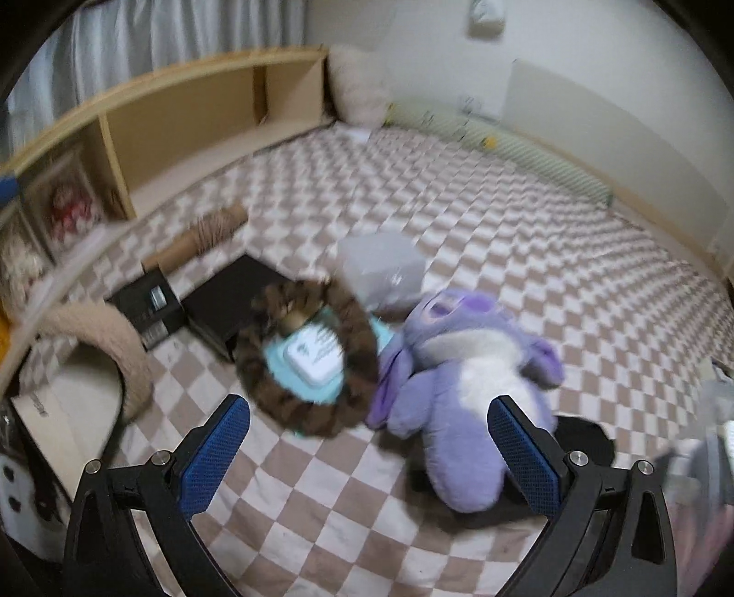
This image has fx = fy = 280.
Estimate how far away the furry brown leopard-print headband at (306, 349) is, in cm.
26.7
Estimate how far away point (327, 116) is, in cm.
80.8
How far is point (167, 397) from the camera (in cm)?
24.3
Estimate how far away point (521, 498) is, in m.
0.177
